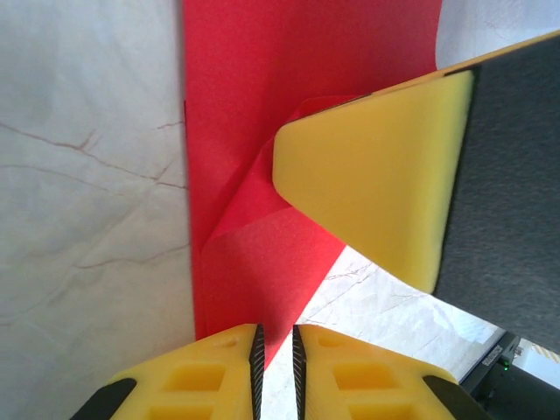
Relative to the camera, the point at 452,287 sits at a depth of 2.2 in.
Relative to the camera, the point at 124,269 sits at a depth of 2.7 in.
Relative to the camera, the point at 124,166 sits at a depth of 2.5 in.
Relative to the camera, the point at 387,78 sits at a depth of 4.2 in.
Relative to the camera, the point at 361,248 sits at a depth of 2.5 in.
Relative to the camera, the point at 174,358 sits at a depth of 2.7 in.
